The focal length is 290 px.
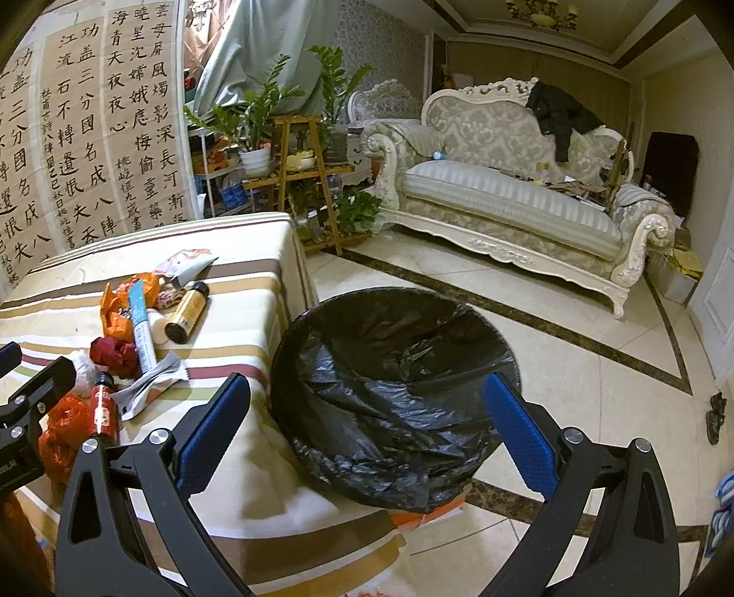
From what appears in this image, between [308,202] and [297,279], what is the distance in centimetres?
108.9

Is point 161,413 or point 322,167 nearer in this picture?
point 161,413

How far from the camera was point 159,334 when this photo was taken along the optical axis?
7.95 inches

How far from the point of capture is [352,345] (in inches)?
15.64

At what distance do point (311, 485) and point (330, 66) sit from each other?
4.825 ft

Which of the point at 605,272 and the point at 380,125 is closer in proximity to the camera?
the point at 605,272

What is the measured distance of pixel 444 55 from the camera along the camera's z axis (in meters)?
3.626

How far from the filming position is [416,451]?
0.250 metres

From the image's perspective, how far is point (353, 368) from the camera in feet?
1.252

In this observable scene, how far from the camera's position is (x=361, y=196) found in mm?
1529

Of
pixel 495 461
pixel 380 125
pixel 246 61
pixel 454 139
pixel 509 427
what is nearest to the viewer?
pixel 509 427

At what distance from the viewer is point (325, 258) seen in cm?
154.3

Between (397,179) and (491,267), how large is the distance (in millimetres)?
735

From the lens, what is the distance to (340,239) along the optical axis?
155.8 cm

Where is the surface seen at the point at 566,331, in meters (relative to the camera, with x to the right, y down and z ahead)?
(0.932, 0.155, 1.105)

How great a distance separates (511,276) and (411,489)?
149.8 cm

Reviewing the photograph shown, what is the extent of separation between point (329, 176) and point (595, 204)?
68.11 inches

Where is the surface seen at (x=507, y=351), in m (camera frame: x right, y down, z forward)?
(0.162, 0.062, 0.302)

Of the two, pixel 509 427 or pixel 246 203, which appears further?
pixel 246 203

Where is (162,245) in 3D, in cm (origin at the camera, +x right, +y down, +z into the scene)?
(-32.1, -8.2, 36.4)

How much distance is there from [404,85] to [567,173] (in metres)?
3.046

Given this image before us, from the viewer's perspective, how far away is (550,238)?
1207mm

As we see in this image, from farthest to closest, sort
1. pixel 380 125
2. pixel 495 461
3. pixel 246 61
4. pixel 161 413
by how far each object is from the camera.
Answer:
pixel 380 125 > pixel 246 61 > pixel 495 461 > pixel 161 413
